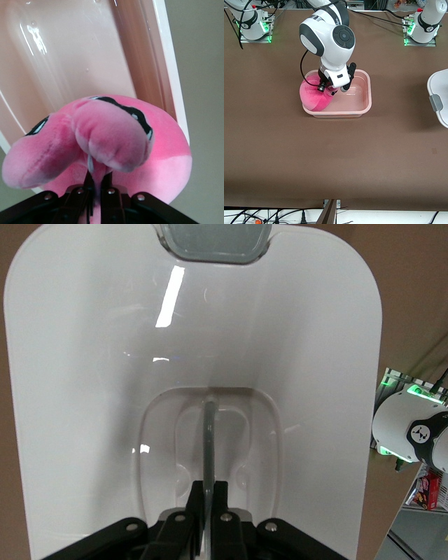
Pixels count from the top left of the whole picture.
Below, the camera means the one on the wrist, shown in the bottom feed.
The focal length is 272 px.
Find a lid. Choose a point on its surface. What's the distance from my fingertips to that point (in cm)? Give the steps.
Where the fingertips would meet: pixel (209, 498), depth ≈ 16.4 cm
Lid: pixel (91, 363), depth ≈ 18.1 cm
Ahead = object depth − fingertip depth = 18.1 − 16.4 = 1.7 cm
Right of the fingertips ≈ -8.0 cm
Down from the fingertips ≈ -8.3 cm
Distance = √(ahead² + right² + down²) = √(1.7² + (-8.0)² + (-8.3)²) = 11.7 cm
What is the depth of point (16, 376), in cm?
16.0
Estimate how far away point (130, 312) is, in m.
0.18
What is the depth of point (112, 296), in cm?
17.2
